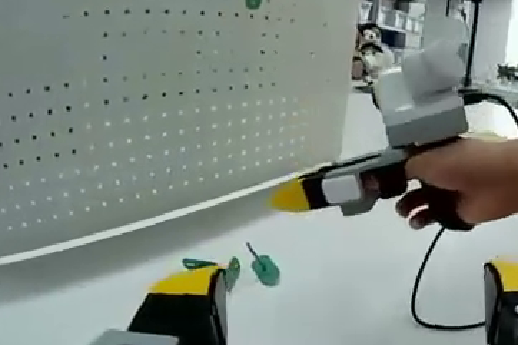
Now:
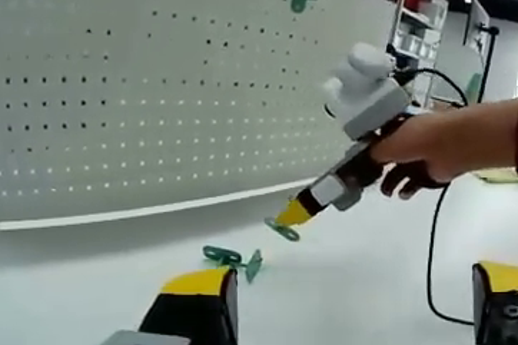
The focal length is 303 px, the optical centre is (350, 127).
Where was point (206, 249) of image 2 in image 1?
[186, 262]
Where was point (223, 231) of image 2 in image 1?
[209, 239]
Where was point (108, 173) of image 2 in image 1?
[90, 196]
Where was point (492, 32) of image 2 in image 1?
[476, 0]
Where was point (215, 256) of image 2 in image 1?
[198, 267]
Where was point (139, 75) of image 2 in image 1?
[102, 98]
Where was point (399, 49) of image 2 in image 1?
[384, 25]
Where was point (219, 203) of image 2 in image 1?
[200, 211]
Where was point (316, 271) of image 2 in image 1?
[296, 272]
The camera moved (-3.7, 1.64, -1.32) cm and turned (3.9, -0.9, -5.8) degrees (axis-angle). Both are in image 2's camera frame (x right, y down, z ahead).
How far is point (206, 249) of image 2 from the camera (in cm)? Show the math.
Match in image 1: (186, 262)
Lens distortion: too large to triangulate
Depth ≈ 28.8 cm
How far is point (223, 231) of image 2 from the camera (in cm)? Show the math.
Match in image 1: (209, 239)
Lens distortion: too large to triangulate
Depth ≈ 35.5 cm
